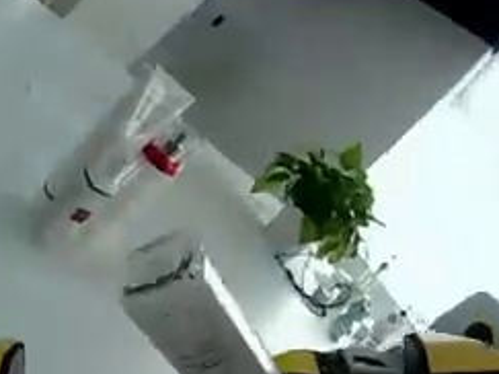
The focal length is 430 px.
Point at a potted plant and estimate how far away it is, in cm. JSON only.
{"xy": [325, 192], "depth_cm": 123.6}
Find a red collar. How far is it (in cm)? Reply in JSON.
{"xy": [165, 159], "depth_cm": 40.5}
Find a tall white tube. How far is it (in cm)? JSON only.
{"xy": [93, 188], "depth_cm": 35.4}
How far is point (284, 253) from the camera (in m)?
1.19
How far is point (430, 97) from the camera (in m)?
2.74
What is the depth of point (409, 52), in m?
2.92
